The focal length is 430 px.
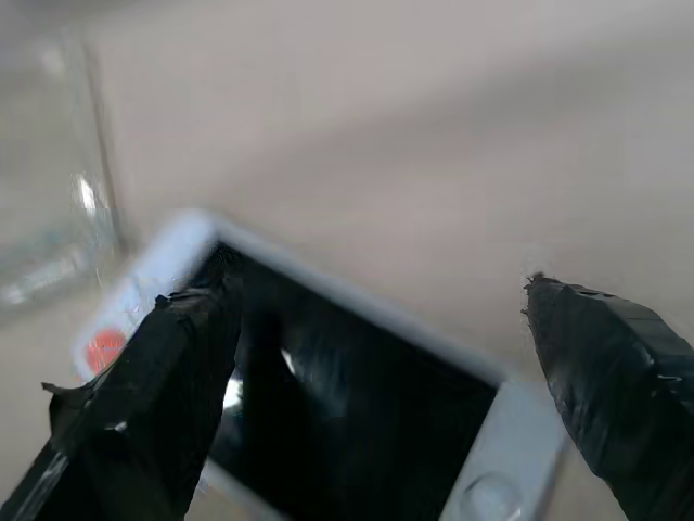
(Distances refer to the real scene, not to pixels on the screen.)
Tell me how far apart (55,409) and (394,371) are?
6.5cm

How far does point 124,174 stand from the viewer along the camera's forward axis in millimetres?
140

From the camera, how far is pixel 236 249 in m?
0.120

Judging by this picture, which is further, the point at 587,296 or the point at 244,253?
the point at 244,253

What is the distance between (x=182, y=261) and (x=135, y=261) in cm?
1.7

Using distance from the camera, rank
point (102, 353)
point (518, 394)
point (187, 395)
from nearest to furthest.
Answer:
point (187, 395) < point (518, 394) < point (102, 353)

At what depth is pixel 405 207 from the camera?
0.376ft

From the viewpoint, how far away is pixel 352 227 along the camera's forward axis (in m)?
0.115

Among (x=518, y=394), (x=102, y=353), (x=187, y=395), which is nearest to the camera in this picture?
(x=187, y=395)

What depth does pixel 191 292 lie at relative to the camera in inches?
3.33

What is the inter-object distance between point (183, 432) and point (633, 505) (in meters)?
0.069

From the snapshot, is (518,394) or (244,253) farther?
(244,253)

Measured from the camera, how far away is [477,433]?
89 mm

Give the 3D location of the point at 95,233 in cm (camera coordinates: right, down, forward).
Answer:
(-7.7, -0.8, 13.3)

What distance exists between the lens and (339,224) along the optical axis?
0.117 m

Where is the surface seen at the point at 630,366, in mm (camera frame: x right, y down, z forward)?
(43, 16, 63)

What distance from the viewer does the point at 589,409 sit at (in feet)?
0.237

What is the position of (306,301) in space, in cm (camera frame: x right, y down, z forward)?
(-0.9, 1.0, 10.9)

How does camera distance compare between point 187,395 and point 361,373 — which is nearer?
point 187,395

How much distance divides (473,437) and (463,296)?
31 mm

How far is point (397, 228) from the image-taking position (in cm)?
11.2
